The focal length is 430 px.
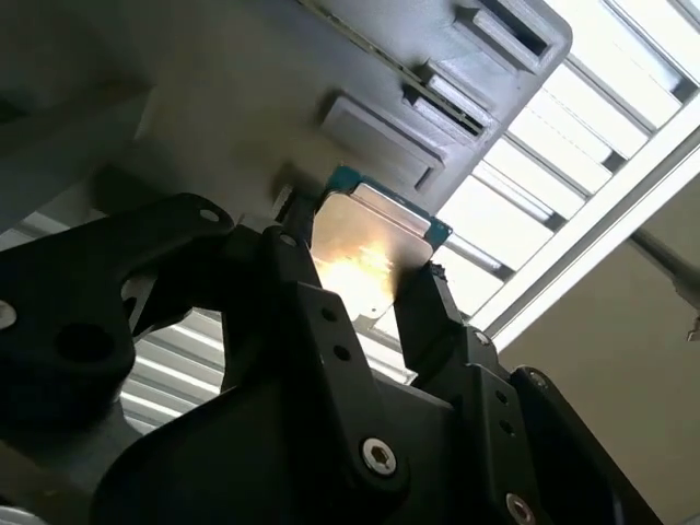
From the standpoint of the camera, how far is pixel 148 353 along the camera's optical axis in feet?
0.924

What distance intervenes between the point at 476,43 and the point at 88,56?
6.47 inches

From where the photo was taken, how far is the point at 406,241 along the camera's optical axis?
14.3 cm

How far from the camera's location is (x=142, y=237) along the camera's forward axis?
88 millimetres

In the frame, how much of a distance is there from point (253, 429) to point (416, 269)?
94 mm

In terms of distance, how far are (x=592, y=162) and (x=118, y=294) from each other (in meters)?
0.225

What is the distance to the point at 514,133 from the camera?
209mm

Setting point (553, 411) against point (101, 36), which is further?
point (101, 36)

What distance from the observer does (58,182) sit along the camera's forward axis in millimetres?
140

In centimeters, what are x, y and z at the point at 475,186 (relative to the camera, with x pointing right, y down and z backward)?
(6.5, -3.9, -22.4)

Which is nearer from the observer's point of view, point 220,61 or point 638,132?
point 220,61

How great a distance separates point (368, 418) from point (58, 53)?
0.670 feet

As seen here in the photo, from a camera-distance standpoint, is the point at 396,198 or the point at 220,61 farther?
the point at 220,61

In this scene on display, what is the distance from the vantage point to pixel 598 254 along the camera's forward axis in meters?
0.246

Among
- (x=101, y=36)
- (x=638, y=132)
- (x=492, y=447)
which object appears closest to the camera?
(x=492, y=447)

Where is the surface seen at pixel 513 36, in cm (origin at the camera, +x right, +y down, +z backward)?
(6.1, -8.4, -16.0)

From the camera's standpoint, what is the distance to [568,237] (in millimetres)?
241

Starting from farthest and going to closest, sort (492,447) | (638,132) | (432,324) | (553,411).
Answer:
(638,132)
(432,324)
(553,411)
(492,447)

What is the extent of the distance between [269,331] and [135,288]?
0.028 metres

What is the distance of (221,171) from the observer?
0.210 metres

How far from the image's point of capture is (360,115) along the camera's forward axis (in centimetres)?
18.7

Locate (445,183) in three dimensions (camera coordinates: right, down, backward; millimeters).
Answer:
(48, -39, -213)

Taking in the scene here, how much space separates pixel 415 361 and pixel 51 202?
0.202 metres
